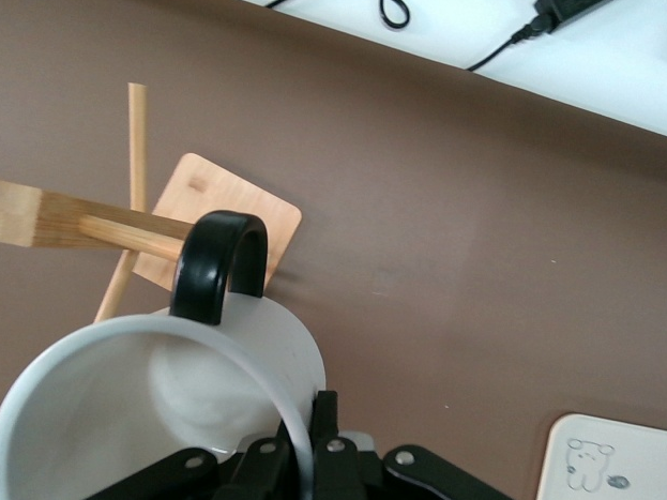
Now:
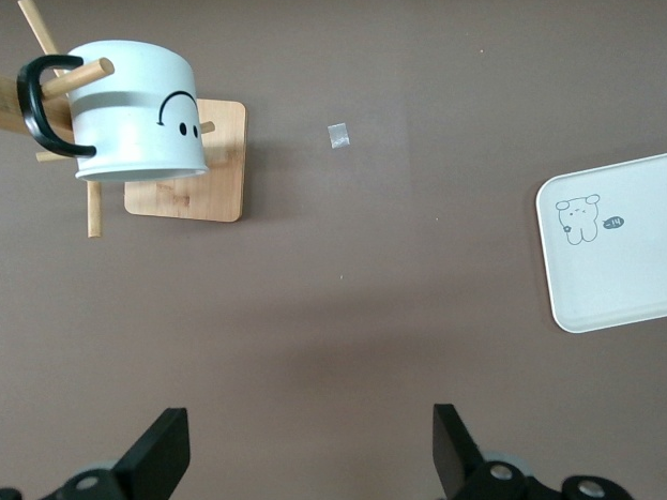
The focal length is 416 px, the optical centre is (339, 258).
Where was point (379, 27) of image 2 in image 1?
[466, 196]
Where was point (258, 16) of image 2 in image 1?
[353, 133]
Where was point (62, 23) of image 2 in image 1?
[154, 52]
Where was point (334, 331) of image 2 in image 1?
hidden
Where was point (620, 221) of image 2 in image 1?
[625, 483]
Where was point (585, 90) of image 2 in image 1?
[636, 339]
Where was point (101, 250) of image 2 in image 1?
[80, 292]
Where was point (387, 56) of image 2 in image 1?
[462, 226]
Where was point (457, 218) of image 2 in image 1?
[467, 415]
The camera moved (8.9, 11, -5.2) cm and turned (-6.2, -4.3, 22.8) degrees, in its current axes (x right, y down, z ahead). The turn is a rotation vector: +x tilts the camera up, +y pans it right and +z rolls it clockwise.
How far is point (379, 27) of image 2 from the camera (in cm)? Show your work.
Same point in image 1: (466, 196)
Lens distortion: small
Corrected for the turn = (466, 196) rotated by (6.2, 4.3, -22.8) degrees = (459, 95)
Shift in x = 459 - 379 = 80 px
Pixels from centre = 459 - 339 = 120 px
Depth = (focal length * move right - pixels from centre * move ahead) / shift = (416 * 8.9 - 120 * (-5.2)) / 80 = (3702.4 - (-624)) / 80 = 4326.4 / 80 = 54.1 cm
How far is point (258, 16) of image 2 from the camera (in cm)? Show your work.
Same point in image 1: (353, 133)
Lens distortion: small
Corrected for the turn = (353, 133) rotated by (6.2, 4.3, -22.8) degrees = (324, 81)
Shift in x = 324 - 258 = 66 px
Pixels from centre = 324 - 339 = -15 px
Depth = (focal length * move right - pixels from centre * move ahead) / shift = (416 * 8.9 - (-15) * (-5.2)) / 66 = (3702.4 - 78) / 66 = 3624.4 / 66 = 54.9 cm
